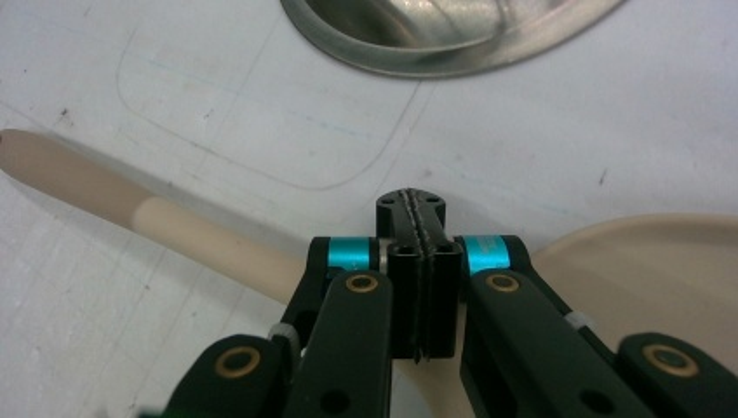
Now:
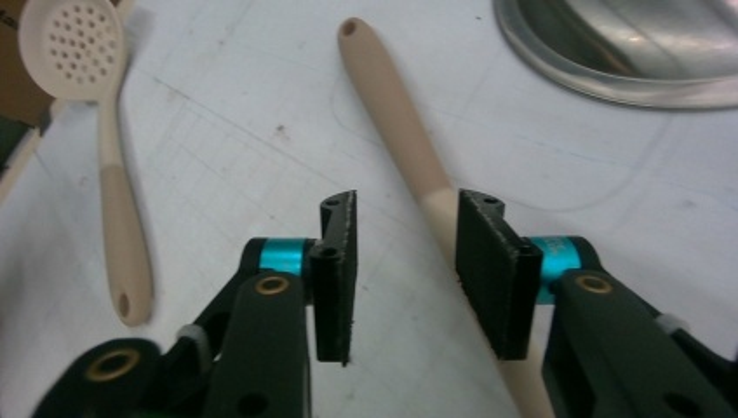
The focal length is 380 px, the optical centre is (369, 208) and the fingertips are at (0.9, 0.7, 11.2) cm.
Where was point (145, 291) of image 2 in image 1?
out of view
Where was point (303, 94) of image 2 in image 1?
[89, 72]
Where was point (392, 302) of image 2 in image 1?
[172, 299]
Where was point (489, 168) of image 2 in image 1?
[263, 147]
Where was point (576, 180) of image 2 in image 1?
[339, 155]
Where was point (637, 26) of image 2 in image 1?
out of view
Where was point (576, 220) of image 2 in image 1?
[336, 197]
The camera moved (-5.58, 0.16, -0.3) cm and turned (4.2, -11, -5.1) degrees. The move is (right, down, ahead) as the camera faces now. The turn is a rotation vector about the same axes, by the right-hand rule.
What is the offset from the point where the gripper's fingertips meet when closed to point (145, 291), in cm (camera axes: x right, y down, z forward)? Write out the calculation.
In image 1: out of view, so can't triangulate
Depth by eye ≈ 20.8 cm
Right of the camera ≈ -12.4 cm
Down from the camera ≈ 4.6 cm
Offset = (right, down, depth) − fingertips = (-12.4, 4.6, 20.8) − (0.9, 0.7, 11.2) = (-13.3, 3.9, 9.6) cm
Between the fingers? no
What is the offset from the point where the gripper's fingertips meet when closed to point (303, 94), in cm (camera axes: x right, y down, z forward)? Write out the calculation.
In image 1: (89, 72)
Lens distortion: small
Corrected for the turn = (89, 72) rotated by (-4.2, 11, 5.1) degrees = (203, 97)
Parallax in x = 203 − 303 = -100 px
Pixels from centre = 203 − 369 = -166 px
Depth = (focal length × move right − pixels from centre × move ahead) ÷ parallax = (380 × (-5.58) − (-166) × (-0.3)) ÷ (-100) = (-2120.4 − 49.8) ÷ (-100) = -2170.2 ÷ (-100) = 21.7 cm
Right of the camera = (x − centre x) × depth ÷ focal length = (303 − 369) × 21.7 ÷ 380 = -3.8 cm
Down from the camera = (y − centre y) × depth ÷ focal length = (94 − 208) × 21.7 ÷ 380 = -6.5 cm
Offset = (right, down, depth) − fingertips = (-3.8, -6.5, 21.7) − (0.9, 0.7, 11.2) = (-4.7, -7.2, 10.5) cm
Between the fingers? no
